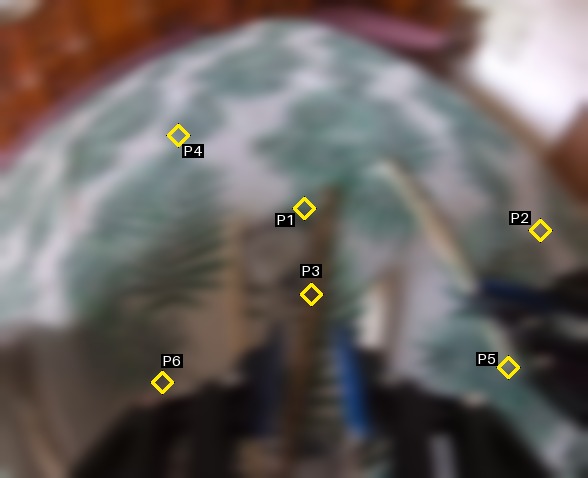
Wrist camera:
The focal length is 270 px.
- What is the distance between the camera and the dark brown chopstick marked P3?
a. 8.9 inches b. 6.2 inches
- b
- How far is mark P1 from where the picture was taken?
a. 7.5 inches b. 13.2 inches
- a
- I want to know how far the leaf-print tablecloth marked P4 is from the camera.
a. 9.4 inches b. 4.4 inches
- a
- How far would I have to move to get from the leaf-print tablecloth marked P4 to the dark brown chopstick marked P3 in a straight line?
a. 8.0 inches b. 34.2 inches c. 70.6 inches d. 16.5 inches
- a
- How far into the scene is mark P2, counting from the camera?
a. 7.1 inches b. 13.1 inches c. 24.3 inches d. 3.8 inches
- a
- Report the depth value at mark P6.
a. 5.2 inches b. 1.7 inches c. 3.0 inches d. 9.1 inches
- a
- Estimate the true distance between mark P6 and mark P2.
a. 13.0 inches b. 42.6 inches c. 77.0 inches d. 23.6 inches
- a
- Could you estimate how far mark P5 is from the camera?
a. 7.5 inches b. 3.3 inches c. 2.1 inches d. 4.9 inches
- d
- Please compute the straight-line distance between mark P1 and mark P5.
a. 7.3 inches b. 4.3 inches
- a
